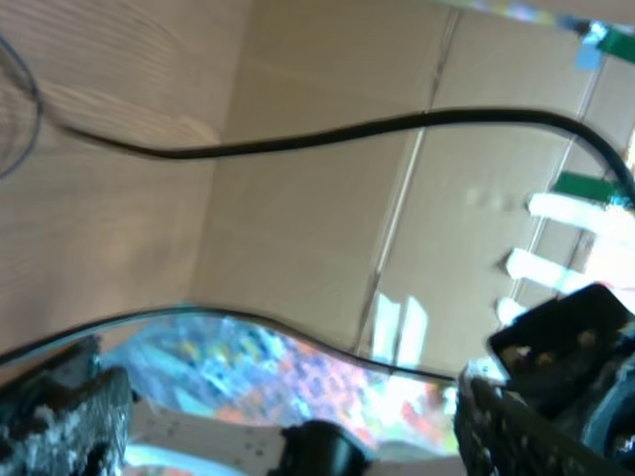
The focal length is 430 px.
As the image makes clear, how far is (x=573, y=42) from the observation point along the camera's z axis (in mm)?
884

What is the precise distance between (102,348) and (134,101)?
41.1 cm

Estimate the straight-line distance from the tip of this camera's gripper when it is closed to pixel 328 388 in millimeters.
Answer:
1035

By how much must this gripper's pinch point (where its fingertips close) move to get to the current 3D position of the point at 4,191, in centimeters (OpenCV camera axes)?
(-31.9, -8.3, 33.2)

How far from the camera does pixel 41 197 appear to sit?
48.3 cm

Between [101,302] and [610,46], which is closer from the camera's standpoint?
[101,302]

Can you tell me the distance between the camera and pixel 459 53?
0.91m

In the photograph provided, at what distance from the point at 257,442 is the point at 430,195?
2.263ft

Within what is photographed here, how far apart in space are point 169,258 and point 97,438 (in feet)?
2.83

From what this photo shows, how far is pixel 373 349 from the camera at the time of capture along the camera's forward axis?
1.04m

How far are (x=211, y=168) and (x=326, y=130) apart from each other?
27.7cm

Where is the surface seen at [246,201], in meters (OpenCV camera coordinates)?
(-0.170, -0.087, 1.019)

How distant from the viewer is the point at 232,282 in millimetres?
1057

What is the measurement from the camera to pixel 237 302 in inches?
41.87

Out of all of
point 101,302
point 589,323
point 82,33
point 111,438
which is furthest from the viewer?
point 101,302

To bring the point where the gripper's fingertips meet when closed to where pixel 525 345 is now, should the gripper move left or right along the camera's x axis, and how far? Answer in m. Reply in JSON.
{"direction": "right", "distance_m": 0.119}

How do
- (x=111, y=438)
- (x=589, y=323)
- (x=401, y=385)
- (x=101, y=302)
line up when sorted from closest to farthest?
(x=111, y=438), (x=589, y=323), (x=101, y=302), (x=401, y=385)

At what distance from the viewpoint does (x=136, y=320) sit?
2.694 feet

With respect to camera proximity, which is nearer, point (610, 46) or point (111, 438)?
point (111, 438)

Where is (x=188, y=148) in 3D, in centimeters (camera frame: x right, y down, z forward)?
(-25.6, -17.7, 83.9)

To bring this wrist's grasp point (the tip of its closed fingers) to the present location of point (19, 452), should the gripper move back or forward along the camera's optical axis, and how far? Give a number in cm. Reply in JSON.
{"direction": "back", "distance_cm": 3.8}

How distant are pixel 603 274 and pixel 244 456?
0.89m

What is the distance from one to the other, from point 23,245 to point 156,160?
29.7 cm

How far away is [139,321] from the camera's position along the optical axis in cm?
83.0

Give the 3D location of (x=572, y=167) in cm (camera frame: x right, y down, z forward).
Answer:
(53.5, -14.9, 92.4)

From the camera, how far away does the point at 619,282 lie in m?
0.95

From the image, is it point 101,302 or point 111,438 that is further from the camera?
point 101,302
